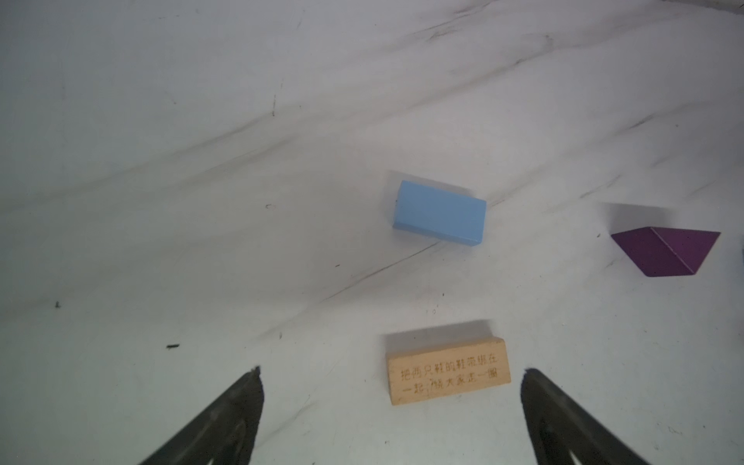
**Question:** How far is the engraved tan block seen at column 455, row 369 laterally from where the fingertips are? Roughly is fine.
**Answer:** Right by 4 centimetres.

**Question:** Left or right of the claw is the purple triangle seen at column 667, row 250?
**Answer:** Right.

**Question:** Distance from the jaw tips to the light blue rectangular block seen at column 440, row 214 along the approach axis? Roughly is fine.
**Answer:** 10 centimetres.

**Question:** How far forward along the tool axis does the purple triangle seen at column 667, row 250 sit relative to the gripper's fingertips? Roughly is fine.
**Answer:** 8 centimetres.

**Question:** Determine if the end effector, advanced 2 centimetres along its pointing direction, would still be short of the engraved tan block seen at column 455, row 369. Reply YES or NO.
**Answer:** YES.

**Question:** Tell me the horizontal and vertical moves to align the end effector with the light blue rectangular block seen at column 440, row 214. Roughly is fine.
**Answer:** Right by 4 centimetres and up by 2 centimetres.

